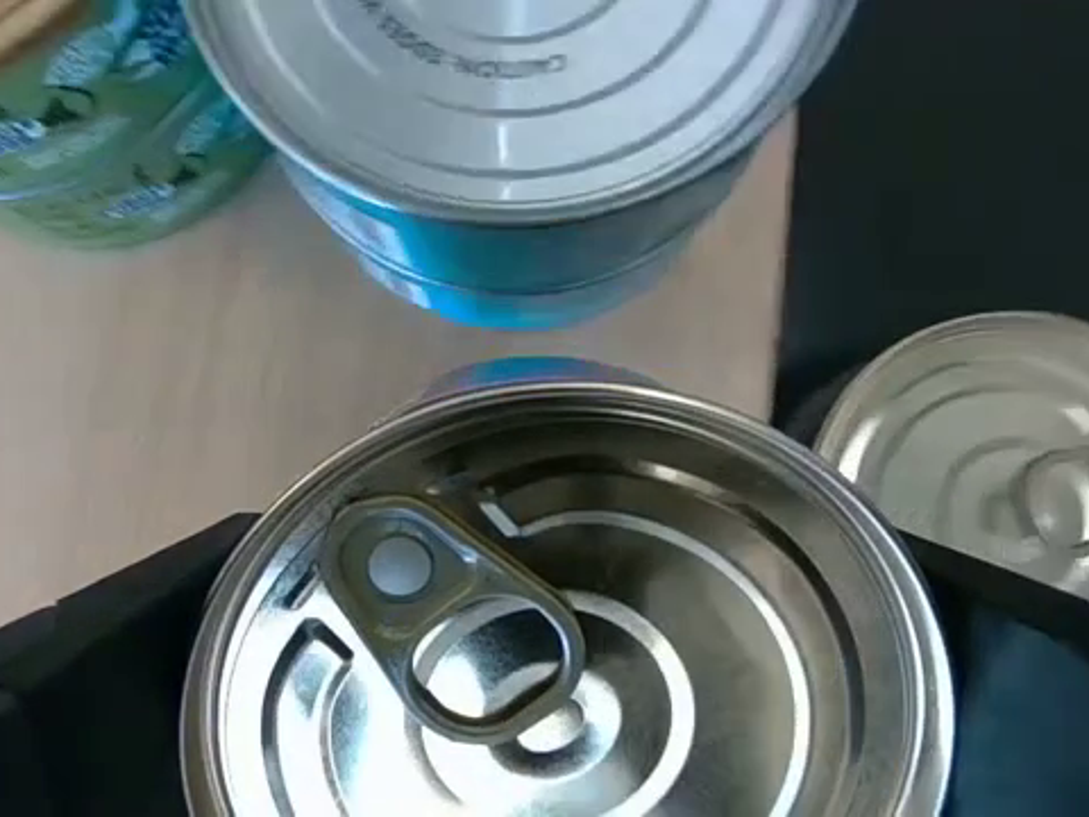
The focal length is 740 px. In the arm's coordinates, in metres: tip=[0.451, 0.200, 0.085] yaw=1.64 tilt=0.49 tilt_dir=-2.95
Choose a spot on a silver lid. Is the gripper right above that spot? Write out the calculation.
Silver lid: pixel (756, 702)
Where the gripper would land: (550, 544)
Offset right in the picture: about 0.023 m
Offset up in the picture: about -0.017 m
Picture right, in the arm's axes = (cos(yaw), sin(yaw)) = (cos(1.64), sin(1.64)) = (-0.069, 0.998)
Picture up, in the arm's axes = (-sin(yaw), cos(yaw)) = (-0.998, -0.069)
Move = offset right * picture right + offset up * picture up = 0.023 * (-0.069, 0.998) + (-0.017) * (-0.998, -0.069) = (0.015, 0.024) m
Goal = tip + move = (0.451, 0.200) + (0.015, 0.024) = (0.466, 0.224) m
Length of the move = sqrt(0.015^2 + 0.024^2) = 0.028 m
Lined up (within 0.02 m)? 0.028 >= 0.02, so no
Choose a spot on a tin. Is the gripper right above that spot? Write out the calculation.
Tin: pixel (513, 146)
Where the gripper would land: (550, 544)
Offset right in the picture: about -0.004 m
Offset up in the picture: about 0.048 m
Picture right, in the arm's axes = (cos(yaw), sin(yaw)) = (cos(1.64), sin(1.64)) = (-0.069, 0.998)
Picture up, in the arm's axes = (-sin(yaw), cos(yaw)) = (-0.998, -0.069)
Move = offset right * picture right + offset up * picture up = -0.004 * (-0.069, 0.998) + 0.048 * (-0.998, -0.069) = (-0.048, -0.007) m
Goal = tip + move = (0.451, 0.200) + (-0.048, -0.007) = (0.403, 0.193) m
Length of the move = sqrt((-0.048)^2 + (-0.007)^2) = 0.049 m
Lined up (within 0.02 m)? 0.049 >= 0.02, so no
